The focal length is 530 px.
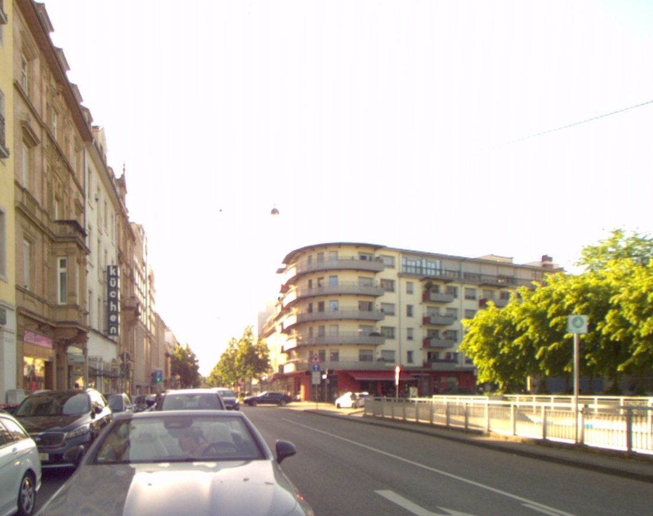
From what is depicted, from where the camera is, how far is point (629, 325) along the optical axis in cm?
2829

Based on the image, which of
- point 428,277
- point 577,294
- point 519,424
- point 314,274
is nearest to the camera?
point 519,424

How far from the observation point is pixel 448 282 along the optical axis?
7368 cm

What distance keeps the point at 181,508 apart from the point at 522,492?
24.4 feet

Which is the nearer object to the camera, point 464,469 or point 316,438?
point 464,469

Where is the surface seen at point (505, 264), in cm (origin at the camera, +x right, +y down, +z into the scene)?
(2277, 159, 8033)

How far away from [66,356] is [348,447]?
15.5 meters

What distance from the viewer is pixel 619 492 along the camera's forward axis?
30.6 ft

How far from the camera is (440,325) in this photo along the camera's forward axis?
71696 mm

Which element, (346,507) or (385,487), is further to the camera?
(385,487)

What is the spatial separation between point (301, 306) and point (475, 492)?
5784 centimetres

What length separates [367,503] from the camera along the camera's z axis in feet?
24.3

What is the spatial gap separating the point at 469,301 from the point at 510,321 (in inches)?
1635

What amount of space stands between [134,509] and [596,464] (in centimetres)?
1149

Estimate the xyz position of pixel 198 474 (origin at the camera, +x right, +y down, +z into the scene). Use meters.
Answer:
(-1.15, 1.95, 4.55)

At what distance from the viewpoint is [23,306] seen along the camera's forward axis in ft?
59.6

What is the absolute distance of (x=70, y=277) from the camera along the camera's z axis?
22.4 m

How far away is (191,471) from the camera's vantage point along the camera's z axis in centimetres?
457

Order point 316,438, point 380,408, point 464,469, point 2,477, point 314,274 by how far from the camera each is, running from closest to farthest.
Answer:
point 2,477
point 464,469
point 316,438
point 380,408
point 314,274

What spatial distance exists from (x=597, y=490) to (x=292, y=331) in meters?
63.8

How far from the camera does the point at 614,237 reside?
165 feet

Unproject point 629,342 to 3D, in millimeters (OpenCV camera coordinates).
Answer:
(13923, 4338, 28968)

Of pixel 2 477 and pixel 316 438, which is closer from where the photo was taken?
pixel 2 477
